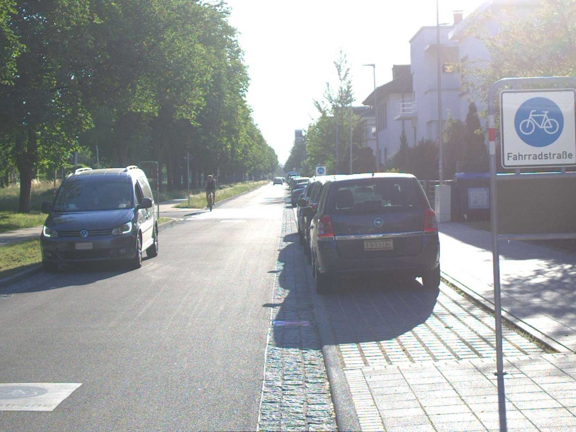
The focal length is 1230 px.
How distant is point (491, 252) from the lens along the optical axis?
74.1 ft

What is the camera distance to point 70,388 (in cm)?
949

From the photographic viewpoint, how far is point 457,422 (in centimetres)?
792

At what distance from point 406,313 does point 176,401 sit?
19.2 feet

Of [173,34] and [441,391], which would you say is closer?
[441,391]

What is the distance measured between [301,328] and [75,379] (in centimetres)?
409

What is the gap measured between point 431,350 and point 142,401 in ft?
11.0

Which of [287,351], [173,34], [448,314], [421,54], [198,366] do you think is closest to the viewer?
[198,366]

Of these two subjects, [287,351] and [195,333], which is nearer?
[287,351]

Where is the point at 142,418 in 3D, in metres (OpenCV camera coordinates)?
(-0.98, 1.35, 8.28)

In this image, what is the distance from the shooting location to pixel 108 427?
8.09 meters

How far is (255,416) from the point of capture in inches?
332

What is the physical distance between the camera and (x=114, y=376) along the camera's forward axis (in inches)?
395

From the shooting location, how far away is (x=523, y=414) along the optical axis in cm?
859

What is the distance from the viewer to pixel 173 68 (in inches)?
1762

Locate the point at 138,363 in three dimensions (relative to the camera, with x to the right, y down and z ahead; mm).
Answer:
(-1317, 1287, 10871)

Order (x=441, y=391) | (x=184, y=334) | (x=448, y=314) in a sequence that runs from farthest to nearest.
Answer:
(x=448, y=314), (x=184, y=334), (x=441, y=391)

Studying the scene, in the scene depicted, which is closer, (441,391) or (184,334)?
(441,391)

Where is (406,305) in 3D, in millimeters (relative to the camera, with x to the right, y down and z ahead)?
(1458, 1097, 15239)

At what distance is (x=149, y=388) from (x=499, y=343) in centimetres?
365

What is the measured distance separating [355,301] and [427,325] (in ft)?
9.35

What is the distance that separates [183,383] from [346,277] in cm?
757

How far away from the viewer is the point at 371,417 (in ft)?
27.2
